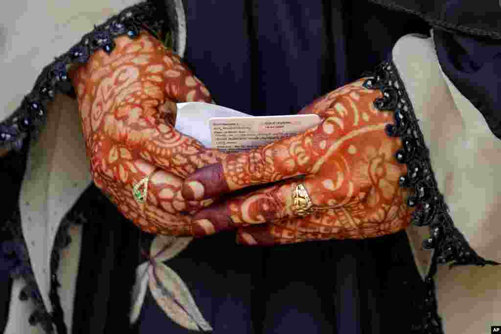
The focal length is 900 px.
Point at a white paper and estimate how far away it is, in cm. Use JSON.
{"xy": [200, 119], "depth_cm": 68.7}
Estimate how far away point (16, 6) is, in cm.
74.9
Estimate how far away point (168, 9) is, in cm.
75.6
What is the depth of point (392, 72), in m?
0.683
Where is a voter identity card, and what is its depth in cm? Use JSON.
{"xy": [256, 130], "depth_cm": 66.8}
